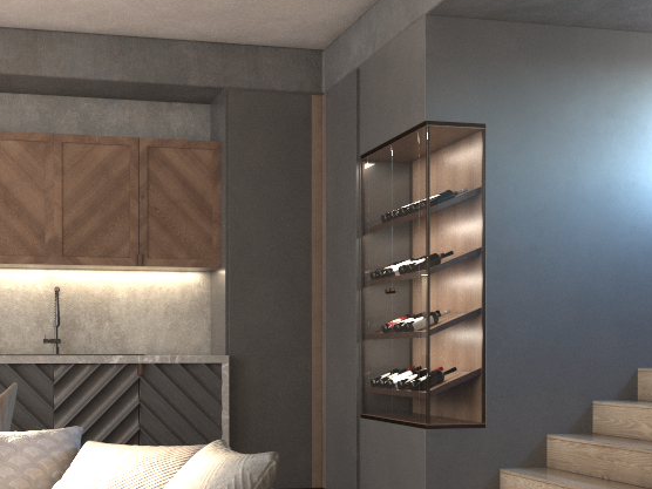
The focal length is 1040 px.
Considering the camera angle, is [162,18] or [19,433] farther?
[162,18]

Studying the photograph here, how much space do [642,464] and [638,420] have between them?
21.5 inches

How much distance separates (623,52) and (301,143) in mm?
2176

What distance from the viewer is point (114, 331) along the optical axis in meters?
7.17

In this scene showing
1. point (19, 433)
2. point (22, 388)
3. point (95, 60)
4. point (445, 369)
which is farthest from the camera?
point (95, 60)

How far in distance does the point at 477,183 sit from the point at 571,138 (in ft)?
2.03

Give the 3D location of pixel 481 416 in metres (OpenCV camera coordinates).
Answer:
(0.83, 0.93, 5.57)

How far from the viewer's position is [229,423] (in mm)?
6843

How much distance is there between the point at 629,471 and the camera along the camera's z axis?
4.96 metres

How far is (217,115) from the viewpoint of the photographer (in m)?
7.31

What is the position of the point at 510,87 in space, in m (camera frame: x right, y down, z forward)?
(0.99, -0.83, 5.81)

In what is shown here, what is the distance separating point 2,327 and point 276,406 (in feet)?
6.39

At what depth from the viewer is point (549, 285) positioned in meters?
5.77

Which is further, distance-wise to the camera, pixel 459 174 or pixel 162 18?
pixel 162 18

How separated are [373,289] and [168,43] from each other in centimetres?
220

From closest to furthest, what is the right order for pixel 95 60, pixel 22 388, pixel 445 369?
pixel 445 369 < pixel 22 388 < pixel 95 60

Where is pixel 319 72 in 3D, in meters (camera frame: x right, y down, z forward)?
(-0.05, -1.17, 7.32)

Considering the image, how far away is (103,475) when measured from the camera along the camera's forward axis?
2.88 metres

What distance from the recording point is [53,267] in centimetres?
700

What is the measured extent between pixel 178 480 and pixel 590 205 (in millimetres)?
4247

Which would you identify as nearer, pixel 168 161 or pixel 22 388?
pixel 22 388

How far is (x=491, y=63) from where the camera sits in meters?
5.79

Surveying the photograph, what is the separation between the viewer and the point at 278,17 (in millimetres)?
6623
